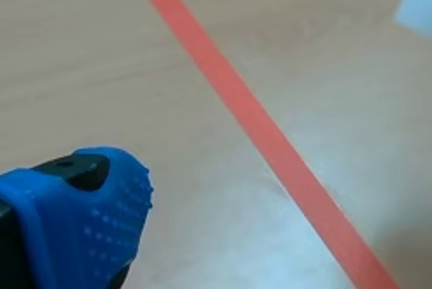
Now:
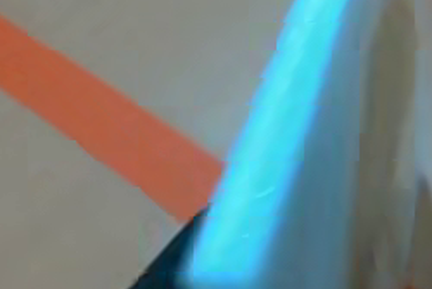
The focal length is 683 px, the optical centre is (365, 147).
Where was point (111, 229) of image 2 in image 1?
[266, 189]
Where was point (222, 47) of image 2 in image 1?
[336, 129]
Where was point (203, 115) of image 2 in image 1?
[318, 157]
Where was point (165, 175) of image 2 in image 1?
[294, 176]
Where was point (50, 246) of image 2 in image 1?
[238, 185]
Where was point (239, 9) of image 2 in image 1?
[349, 114]
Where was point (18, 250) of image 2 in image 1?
[224, 181]
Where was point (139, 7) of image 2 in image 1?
[302, 93]
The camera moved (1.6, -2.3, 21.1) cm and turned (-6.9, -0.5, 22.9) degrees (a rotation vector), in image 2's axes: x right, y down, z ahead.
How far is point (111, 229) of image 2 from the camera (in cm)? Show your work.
Match in image 1: (266, 189)
Lens distortion: small
Corrected for the turn = (266, 189) rotated by (6.9, 0.5, -22.9) degrees = (280, 143)
Shift in x = 280 - 111 = 169 px
Pixels from centre = 280 - 365 = -85 px
Depth = (focal length × move right - pixels from centre × move ahead) / shift = (683 × 1.6 - (-85) × 21.1) / 169 = (1092.8 - (-1793.5)) / 169 = 2886.3 / 169 = 17.1 cm
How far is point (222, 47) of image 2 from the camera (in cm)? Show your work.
Match in image 1: (336, 129)
Lens distortion: small
Corrected for the turn = (336, 129) rotated by (6.9, 0.5, -22.9) degrees = (320, 60)
Shift in x = 320 - 222 = 98 px
Pixels from centre = 320 - 365 = -45 px
Depth = (focal length × move right - pixels from centre × move ahead) / shift = (683 × 1.6 - (-45) × 21.1) / 98 = (1092.8 - (-949.5)) / 98 = 2042.3 / 98 = 20.8 cm
